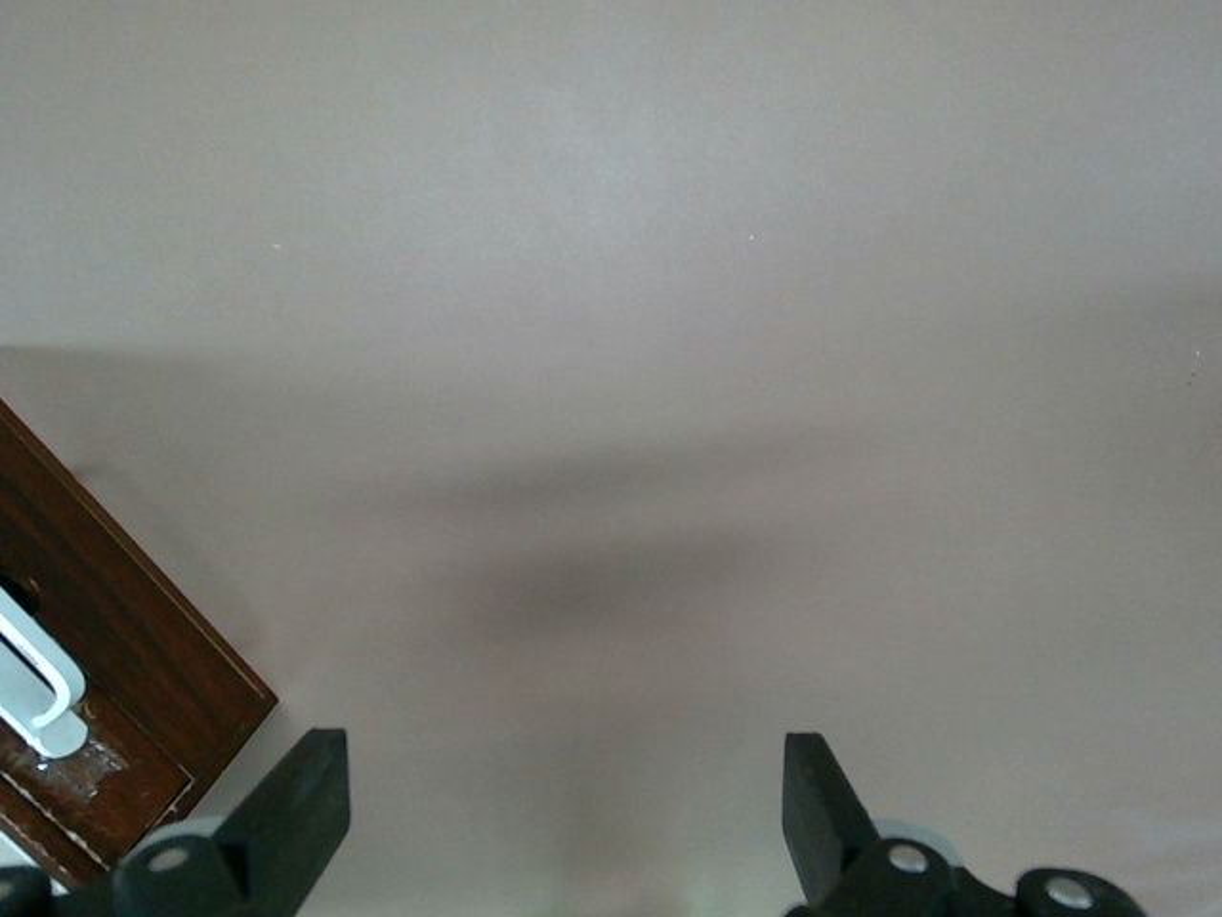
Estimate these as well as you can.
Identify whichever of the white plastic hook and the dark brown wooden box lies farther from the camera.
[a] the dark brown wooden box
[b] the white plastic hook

a

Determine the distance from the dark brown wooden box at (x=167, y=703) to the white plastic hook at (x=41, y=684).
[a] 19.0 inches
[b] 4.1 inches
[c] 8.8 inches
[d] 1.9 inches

b

